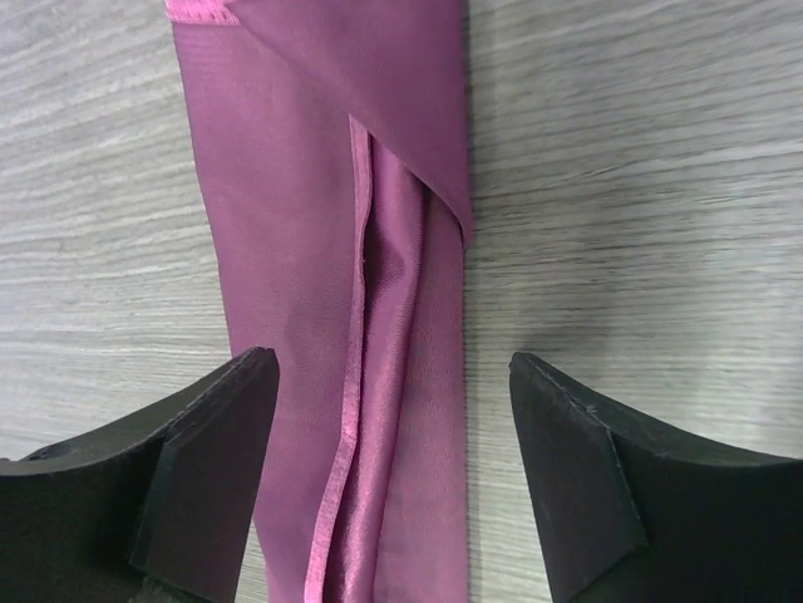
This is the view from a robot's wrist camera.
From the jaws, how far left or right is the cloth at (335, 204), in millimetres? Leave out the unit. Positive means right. -16
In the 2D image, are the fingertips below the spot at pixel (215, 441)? no
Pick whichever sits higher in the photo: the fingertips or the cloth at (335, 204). the cloth at (335, 204)
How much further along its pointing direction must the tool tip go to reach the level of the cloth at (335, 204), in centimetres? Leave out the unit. 3.5
